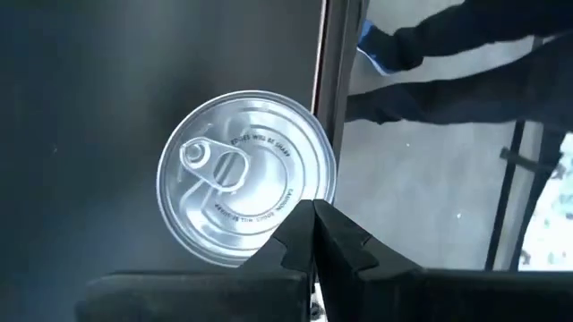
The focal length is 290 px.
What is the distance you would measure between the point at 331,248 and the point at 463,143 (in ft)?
4.863

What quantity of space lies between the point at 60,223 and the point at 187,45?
0.365 ft

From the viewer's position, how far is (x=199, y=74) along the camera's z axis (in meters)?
0.154

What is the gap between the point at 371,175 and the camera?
118.8 cm

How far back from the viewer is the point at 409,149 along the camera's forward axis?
1.227 meters

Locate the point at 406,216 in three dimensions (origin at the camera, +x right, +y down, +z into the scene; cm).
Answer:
(52.5, 23.8, 129.1)

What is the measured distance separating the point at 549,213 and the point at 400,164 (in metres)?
0.850

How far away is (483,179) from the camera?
4.632 feet

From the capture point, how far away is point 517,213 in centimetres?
150.0

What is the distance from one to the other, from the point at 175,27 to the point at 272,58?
5.2 cm

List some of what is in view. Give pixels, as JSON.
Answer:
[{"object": "tin", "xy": [243, 241]}]

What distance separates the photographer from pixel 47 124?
135 mm

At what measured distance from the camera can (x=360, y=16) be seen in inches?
7.03

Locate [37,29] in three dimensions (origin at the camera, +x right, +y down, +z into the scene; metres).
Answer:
(-0.111, -0.060, 0.127)

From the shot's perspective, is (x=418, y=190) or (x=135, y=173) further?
(x=418, y=190)

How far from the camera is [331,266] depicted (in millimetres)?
77

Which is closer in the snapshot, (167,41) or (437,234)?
(167,41)

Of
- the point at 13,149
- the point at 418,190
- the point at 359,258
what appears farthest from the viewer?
the point at 418,190
